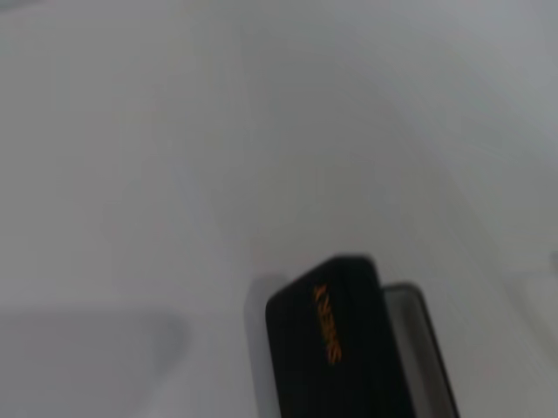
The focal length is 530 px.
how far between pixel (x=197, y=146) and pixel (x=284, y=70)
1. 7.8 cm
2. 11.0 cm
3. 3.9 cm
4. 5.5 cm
1
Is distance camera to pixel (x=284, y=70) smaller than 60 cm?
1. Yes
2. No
1
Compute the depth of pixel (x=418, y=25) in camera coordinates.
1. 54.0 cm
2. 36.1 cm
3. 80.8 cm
2
